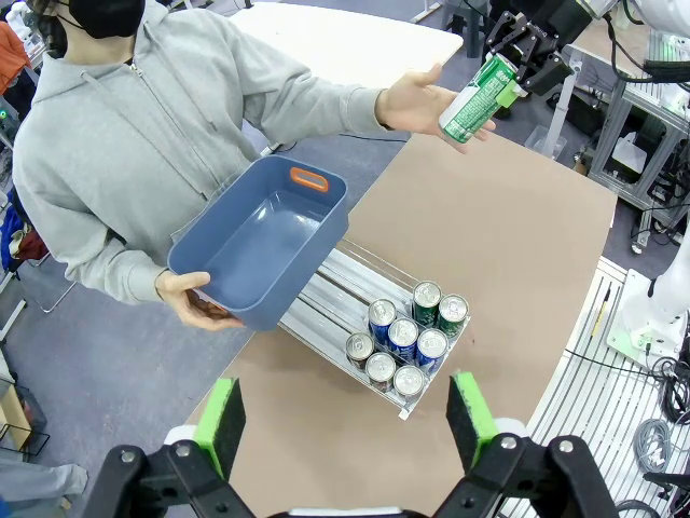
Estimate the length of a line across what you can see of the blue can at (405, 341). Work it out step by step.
Actual span ≈ 4.6 cm
Edge pixels: (389, 341), (416, 341)
Span in the image = 416 − 389 = 27 px
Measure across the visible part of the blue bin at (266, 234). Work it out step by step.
Actual span ≈ 22.1 cm
Edge pixels: (219, 197), (315, 269)
Span in the image = √((315 − 219)² + (269 − 197)²) = 120 px
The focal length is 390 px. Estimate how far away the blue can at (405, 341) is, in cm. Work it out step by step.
Distance = focal length × actual span / span in the image = 390 × 4.6 / 27 = 66.4 cm
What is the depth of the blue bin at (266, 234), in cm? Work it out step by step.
Distance = focal length × actual span / span in the image = 390 × 22.1 / 120 = 71.8 cm
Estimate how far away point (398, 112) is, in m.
0.59
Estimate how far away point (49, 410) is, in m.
1.69
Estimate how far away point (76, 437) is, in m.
1.61
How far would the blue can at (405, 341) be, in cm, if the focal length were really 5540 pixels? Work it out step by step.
Distance = focal length × actual span / span in the image = 5540 × 4.6 / 27 = 943.9 cm
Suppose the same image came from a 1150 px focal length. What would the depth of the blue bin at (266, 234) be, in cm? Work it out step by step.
Distance = focal length × actual span / span in the image = 1150 × 22.1 / 120 = 211.8 cm
